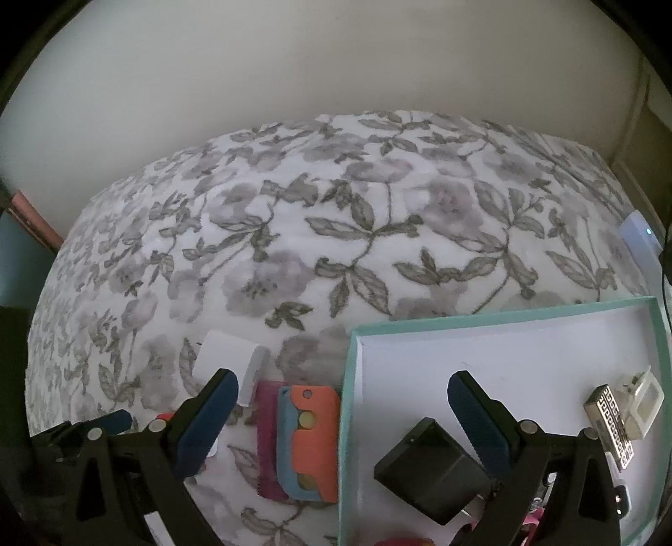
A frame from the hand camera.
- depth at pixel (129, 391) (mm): 172
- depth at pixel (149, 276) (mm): 228
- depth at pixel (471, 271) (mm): 171
